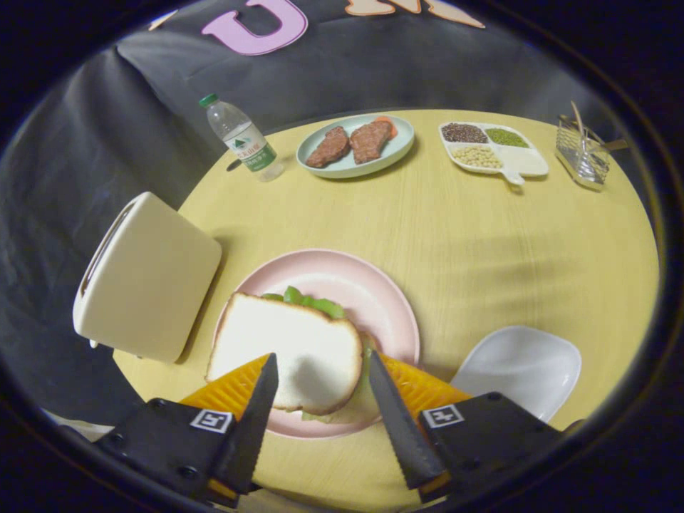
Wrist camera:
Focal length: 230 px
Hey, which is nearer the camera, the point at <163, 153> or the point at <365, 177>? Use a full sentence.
Of the point at <163, 153> and the point at <365, 177>, the one in front from the camera's view is the point at <365, 177>.

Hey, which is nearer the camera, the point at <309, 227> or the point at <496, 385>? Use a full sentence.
Of the point at <309, 227> and the point at <496, 385>, the one in front from the camera's view is the point at <496, 385>.

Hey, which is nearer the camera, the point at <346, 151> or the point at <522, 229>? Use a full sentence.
Of the point at <346, 151> and the point at <522, 229>, the one in front from the camera's view is the point at <522, 229>.

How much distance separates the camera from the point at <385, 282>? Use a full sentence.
The z-distance from the camera to the point at <385, 282> is 0.204 m.

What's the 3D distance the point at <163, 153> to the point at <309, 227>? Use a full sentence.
Measured in 3D, the distance from the point at <163, 153> to the point at <309, 227> is 0.688 m.

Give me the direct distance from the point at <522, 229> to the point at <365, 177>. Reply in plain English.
Straight-line distance, the point at <522, 229> to the point at <365, 177>: 0.229 m.

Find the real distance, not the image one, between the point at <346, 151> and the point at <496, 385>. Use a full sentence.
The real-world distance between the point at <346, 151> and the point at <496, 385> is approximately 0.410 m.

